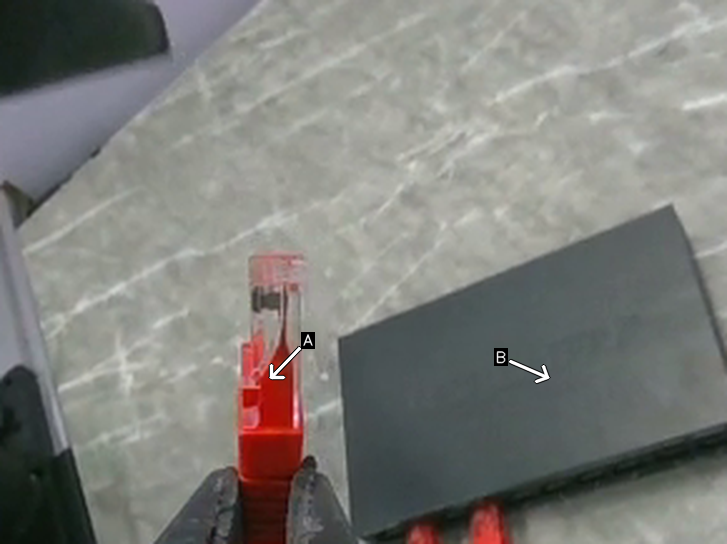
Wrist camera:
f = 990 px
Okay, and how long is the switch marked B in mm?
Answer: 160 mm
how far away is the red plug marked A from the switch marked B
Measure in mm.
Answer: 276 mm
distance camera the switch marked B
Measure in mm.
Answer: 391 mm
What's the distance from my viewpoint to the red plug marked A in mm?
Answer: 134 mm
